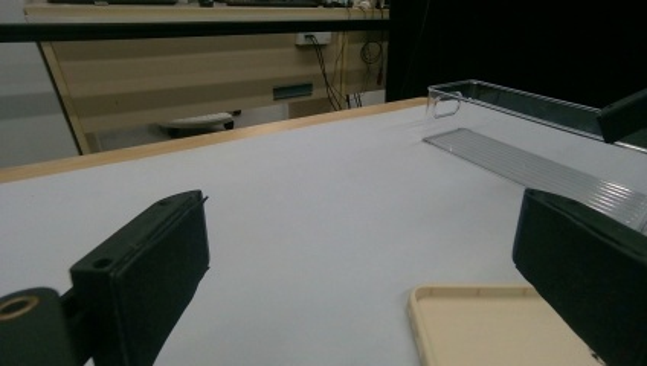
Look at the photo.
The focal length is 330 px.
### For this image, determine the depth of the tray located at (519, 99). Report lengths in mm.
417 mm

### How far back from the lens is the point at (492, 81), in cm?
118.4 cm

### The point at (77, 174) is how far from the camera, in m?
0.359 m

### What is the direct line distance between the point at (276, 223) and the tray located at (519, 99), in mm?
345 mm

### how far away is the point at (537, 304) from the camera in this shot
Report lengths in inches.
8.5 in

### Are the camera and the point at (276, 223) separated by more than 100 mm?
yes

